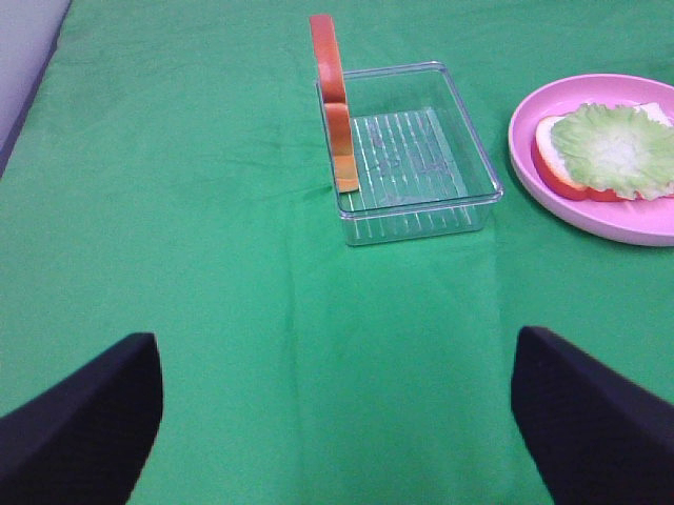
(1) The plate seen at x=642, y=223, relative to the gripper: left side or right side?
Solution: right
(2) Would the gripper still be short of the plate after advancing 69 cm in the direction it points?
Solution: no
